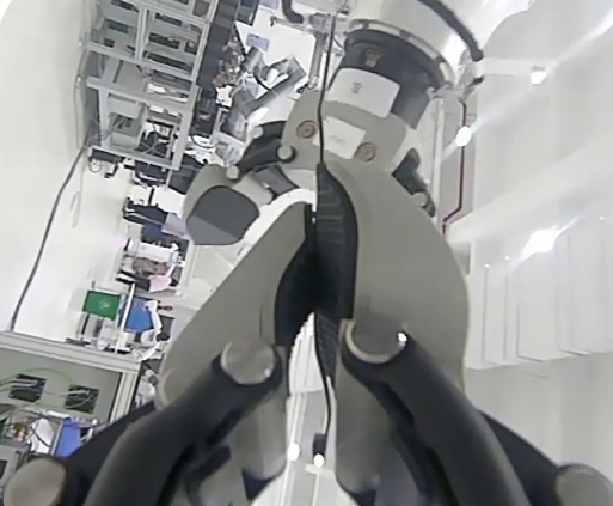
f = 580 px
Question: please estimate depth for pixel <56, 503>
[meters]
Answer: It's roughly 0.073 meters from the lens.

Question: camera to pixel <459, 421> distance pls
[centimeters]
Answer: It's about 7.8 centimeters away.

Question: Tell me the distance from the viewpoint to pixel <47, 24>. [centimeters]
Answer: Around 289.6 centimeters.

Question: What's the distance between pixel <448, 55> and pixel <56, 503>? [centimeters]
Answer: Approximately 29.0 centimeters.

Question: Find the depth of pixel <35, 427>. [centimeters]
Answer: Looks like 330.6 centimeters.

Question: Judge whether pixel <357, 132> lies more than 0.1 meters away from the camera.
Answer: yep

